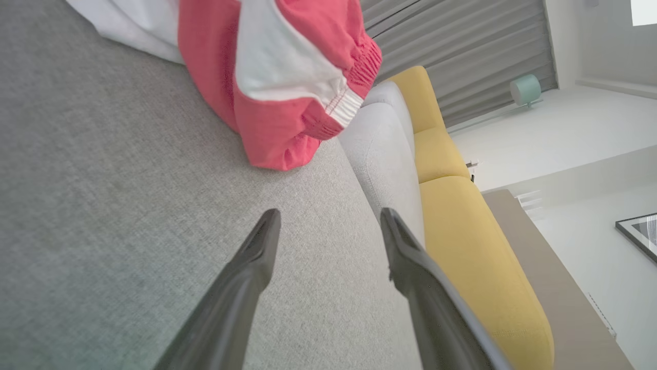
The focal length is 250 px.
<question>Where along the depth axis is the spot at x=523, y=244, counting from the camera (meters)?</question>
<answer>1.325</answer>
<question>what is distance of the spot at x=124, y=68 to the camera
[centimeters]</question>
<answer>12.4</answer>
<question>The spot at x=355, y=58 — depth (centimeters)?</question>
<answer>13.5</answer>
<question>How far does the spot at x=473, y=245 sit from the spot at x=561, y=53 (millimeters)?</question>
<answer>3322</answer>
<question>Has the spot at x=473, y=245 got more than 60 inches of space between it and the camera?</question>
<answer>No</answer>
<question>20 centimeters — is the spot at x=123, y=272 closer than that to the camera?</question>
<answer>Yes</answer>
